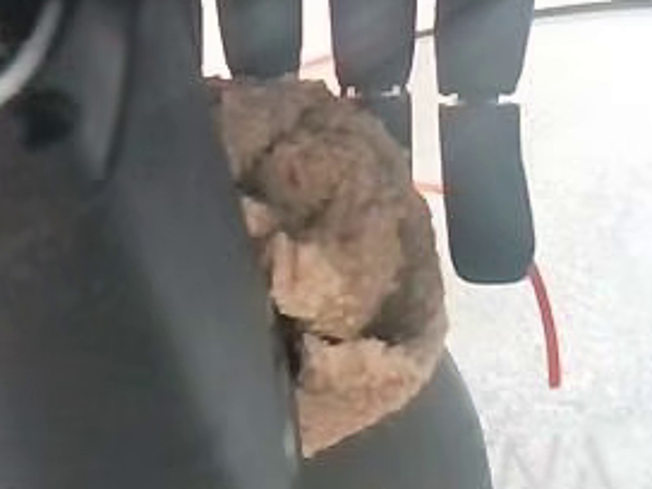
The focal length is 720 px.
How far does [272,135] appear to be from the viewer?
0.11 m

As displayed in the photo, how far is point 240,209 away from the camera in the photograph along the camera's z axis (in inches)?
3.15

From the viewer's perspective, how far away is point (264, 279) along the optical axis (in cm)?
8.7

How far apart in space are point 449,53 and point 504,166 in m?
0.02

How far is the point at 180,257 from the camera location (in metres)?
0.07

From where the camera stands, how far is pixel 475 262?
5.40 inches

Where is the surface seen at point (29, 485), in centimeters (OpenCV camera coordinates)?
(-3.1, 2.5, 7.9)

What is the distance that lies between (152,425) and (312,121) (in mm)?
57

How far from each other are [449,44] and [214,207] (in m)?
0.06

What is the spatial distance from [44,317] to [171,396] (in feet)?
0.06

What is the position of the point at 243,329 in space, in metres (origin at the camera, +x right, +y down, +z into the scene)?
(-0.009, 0.009, 0.079)

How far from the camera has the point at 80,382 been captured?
0.225 feet

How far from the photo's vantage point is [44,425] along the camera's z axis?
72 mm

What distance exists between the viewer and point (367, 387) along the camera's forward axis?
103 millimetres

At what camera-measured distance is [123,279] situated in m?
0.06

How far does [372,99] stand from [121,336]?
0.251 feet

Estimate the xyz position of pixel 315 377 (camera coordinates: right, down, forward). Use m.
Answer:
(-0.002, 0.017, 0.099)
